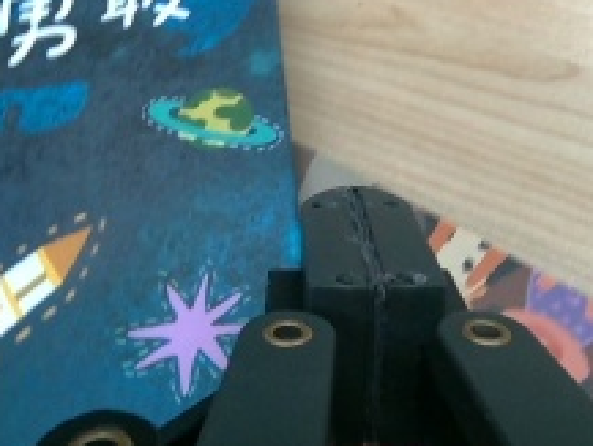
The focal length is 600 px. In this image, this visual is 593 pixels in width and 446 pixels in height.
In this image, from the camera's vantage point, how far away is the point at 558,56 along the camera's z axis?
158mm

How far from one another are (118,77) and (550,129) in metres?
0.111

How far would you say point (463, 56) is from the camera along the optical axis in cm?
16.3

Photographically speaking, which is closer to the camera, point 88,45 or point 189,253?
point 189,253

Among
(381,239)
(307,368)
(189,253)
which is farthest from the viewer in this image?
(189,253)

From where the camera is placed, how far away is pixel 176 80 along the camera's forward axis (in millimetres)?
149

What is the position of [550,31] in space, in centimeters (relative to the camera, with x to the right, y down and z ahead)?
(7.1, -5.3, 16.2)

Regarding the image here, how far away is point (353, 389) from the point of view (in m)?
0.078

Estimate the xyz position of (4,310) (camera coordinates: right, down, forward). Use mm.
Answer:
(-59, 18, 122)

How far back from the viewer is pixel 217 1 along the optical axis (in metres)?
0.156

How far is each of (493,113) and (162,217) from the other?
3.54 inches

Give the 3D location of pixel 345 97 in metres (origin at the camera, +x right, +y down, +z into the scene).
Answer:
(0.014, -0.035, 0.162)

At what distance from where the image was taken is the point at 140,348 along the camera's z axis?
0.099 meters

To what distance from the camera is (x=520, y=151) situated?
0.148 meters

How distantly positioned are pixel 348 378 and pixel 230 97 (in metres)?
0.083

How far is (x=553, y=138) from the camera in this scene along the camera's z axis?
0.148 m

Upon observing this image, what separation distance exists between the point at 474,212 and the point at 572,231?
0.023 metres

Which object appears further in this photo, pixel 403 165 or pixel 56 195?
pixel 403 165

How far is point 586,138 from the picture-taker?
0.482 ft

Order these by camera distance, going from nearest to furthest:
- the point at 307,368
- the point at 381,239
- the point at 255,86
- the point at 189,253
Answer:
the point at 307,368 → the point at 381,239 → the point at 189,253 → the point at 255,86

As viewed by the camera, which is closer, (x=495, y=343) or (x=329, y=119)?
(x=495, y=343)

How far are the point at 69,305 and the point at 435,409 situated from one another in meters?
0.068

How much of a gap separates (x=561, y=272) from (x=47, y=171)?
4.62 inches
